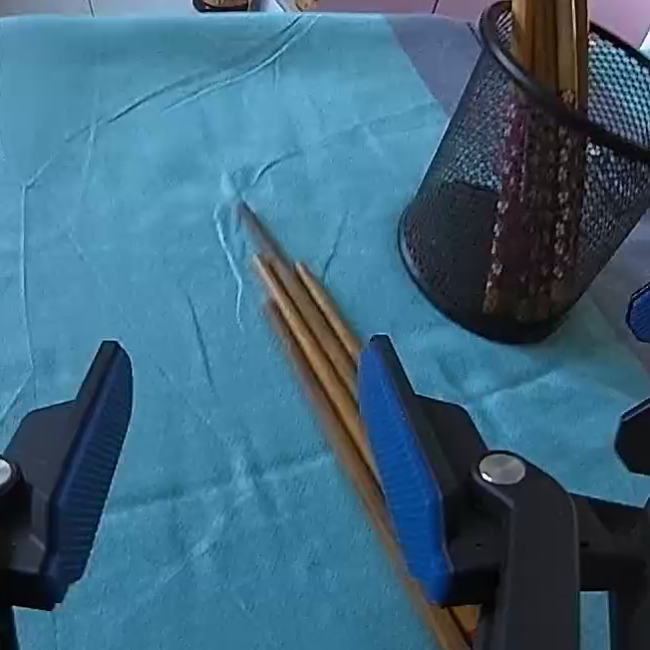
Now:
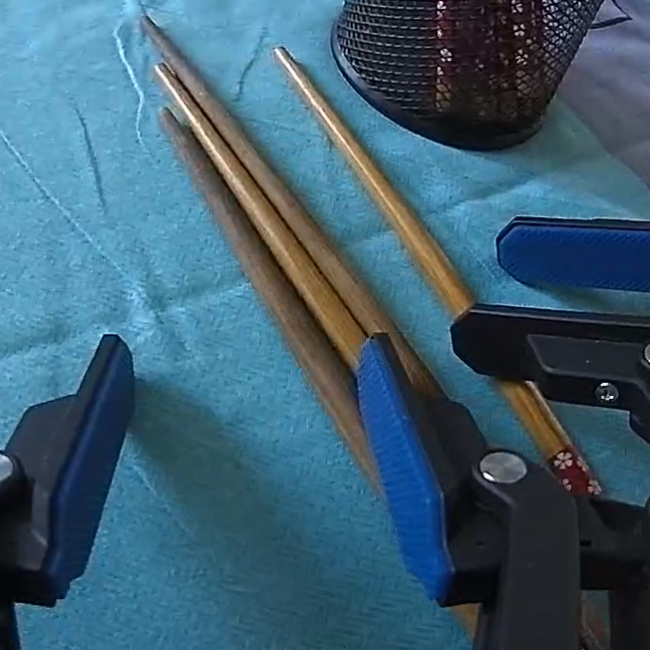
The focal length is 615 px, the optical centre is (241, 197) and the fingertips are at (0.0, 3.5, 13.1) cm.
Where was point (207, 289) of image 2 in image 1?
[295, 460]
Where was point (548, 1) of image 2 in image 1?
[585, 224]
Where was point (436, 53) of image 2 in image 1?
[488, 266]
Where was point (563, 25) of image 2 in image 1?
[596, 237]
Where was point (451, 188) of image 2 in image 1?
[488, 379]
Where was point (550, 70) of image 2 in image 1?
[580, 281]
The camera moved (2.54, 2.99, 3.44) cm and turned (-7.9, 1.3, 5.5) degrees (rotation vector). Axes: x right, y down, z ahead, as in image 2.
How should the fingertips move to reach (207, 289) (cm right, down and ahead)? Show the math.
Same point in image 1: (295, 460)
Lens distortion: large, but it mostly cancels out here
With the camera's turn undone = (295, 460) rotated by (7.9, -1.3, -5.5) degrees = (299, 359)
Disparity in x = 299 − 207 = 92 px
Pixels from centre = 299 − 241 = 58 px
Depth = (focal length × move right − pixels from centre × move ahead) ÷ disparity = (615 × 2.54 − 58 × 3.44) ÷ 92 = (1562.1 − 199.52) ÷ 92 = 1362.58 ÷ 92 = 14.8 cm
Right of the camera = (x − centre x) × depth ÷ focal length = (207 − 241) × 14.8 ÷ 615 = -0.8 cm
Down from the camera = (y − centre y) × depth ÷ focal length = (289 − 197) × 14.8 ÷ 615 = 2.2 cm
From the fingertips = (right, down, depth) − fingertips = (-0.8, 2.2, 14.8) − (0.0, 3.5, 13.1) = (-0.8, -1.3, 1.7) cm
If I closed now, would that point be between the fingertips? no
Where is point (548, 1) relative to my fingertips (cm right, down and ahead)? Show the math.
Same point in image 1: (585, 224)
Lens distortion: too large to triangulate
Estimated depth ≈ 14.2 cm
Right of the camera ≈ 8.1 cm
Down from the camera ≈ -5.2 cm
From the fingertips = (right, down, depth) − fingertips = (8.1, -5.2, 14.2) − (0.0, 3.5, 13.1) = (8.1, -8.7, 1.1) cm
If I closed now, would that point be between the fingertips? no
